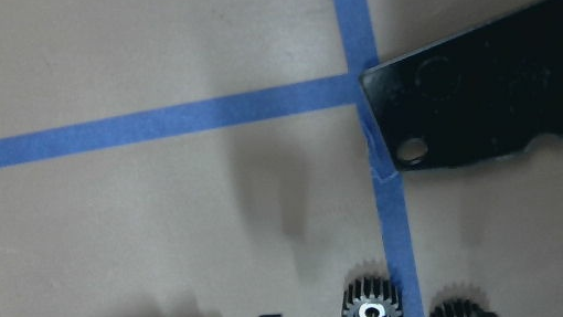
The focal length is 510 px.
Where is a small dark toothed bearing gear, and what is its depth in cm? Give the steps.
Position in the image: (371, 313)
Edge pixels: (342, 309), (401, 309)
Apparent span = 401 - 342 = 59 px
Real span ≈ 2.1 cm
Distance from the camera = focal length × real span / apparent span = 510 × 2.1 / 59 = 18.2 cm
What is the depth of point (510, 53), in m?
0.148
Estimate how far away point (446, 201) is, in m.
0.174
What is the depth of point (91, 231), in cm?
18.7
